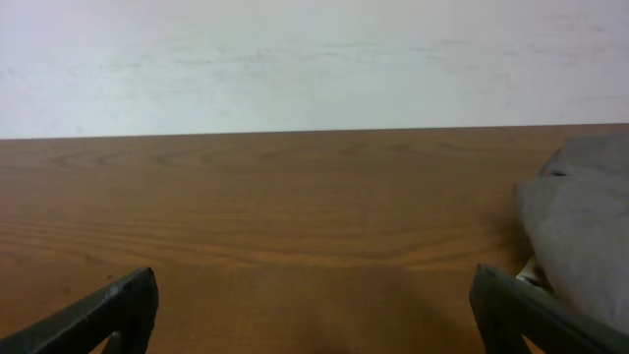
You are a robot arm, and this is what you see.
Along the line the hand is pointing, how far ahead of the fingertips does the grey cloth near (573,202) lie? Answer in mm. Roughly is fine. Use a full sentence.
The fingertips would draw level with the grey cloth after a forward move of 130 millimetres.
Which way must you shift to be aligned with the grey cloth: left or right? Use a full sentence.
To line up with the grey cloth, the gripper must shift right.
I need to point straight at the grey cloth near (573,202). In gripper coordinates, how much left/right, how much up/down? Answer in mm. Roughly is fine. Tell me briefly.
Move 189 millimetres right and 41 millimetres down.
